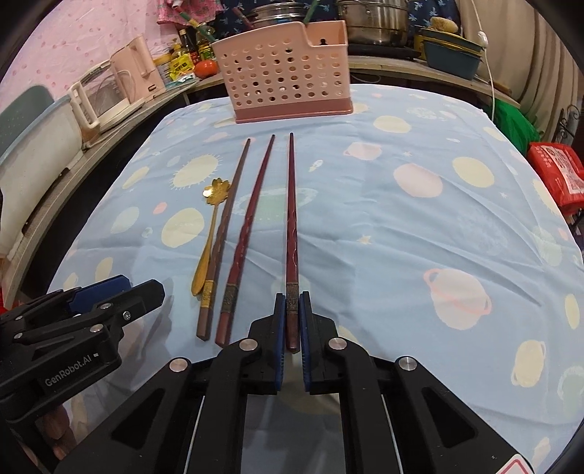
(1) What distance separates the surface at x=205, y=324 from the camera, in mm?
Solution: The depth is 126 mm.
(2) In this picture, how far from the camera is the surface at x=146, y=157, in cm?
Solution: It's 32.5 cm away.
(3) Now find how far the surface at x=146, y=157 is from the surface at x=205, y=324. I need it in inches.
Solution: Just about 14.1 in.
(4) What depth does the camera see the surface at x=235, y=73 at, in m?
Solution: Close to 0.249 m.
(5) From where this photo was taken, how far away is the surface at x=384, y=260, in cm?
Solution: The surface at x=384, y=260 sits about 13.5 cm away.
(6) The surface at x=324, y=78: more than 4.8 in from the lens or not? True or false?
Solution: True.
